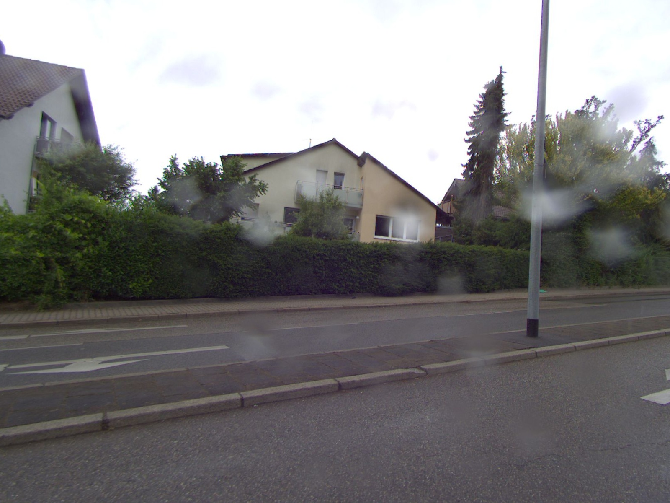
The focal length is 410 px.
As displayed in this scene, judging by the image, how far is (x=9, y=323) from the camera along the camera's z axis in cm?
953

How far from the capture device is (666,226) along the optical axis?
31.5 m

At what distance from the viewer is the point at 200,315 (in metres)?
11.5

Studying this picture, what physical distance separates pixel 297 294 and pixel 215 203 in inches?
383

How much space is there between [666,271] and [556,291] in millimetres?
18093

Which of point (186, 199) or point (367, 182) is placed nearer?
point (186, 199)

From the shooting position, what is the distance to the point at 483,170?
97.0ft

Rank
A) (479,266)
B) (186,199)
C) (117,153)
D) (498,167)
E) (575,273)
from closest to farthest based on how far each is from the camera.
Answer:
(117,153) < (479,266) < (186,199) < (575,273) < (498,167)

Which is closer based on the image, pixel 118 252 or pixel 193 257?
pixel 118 252

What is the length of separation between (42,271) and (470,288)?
55.7 feet

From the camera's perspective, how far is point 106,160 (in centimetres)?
1557

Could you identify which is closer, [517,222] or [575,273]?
[517,222]

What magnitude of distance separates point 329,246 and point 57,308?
8.92m

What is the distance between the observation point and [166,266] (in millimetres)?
12944

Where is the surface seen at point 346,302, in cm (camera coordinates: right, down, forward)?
(39, 170, 1420)

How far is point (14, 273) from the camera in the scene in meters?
11.0

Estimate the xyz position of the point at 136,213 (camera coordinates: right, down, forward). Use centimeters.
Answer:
(-618, -114, 1295)

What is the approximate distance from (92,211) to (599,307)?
16276 mm

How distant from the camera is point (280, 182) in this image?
2797 centimetres

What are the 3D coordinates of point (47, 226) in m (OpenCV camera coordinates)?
(-8.05, -0.67, 11.71)

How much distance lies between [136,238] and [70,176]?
4.55m

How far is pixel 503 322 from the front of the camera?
33.4 feet

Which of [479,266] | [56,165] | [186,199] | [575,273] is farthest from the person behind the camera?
[575,273]
